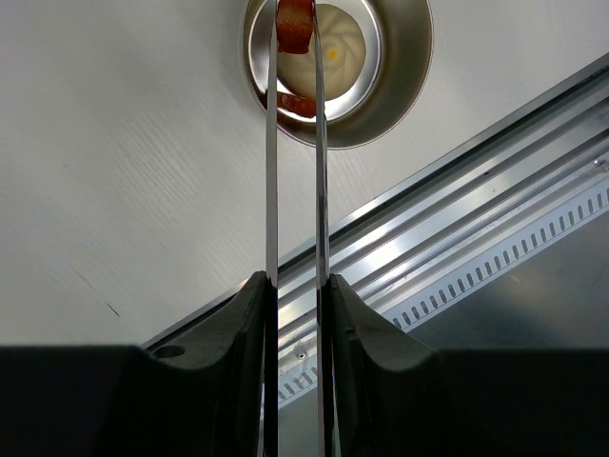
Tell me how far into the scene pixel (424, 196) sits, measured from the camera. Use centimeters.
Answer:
33.4 cm
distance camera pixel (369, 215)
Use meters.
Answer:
0.333 m
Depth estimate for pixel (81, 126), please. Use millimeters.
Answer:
254 mm
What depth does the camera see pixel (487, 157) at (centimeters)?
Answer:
33.4 cm
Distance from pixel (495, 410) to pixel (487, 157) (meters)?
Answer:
0.347 m
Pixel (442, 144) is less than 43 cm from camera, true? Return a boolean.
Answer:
True
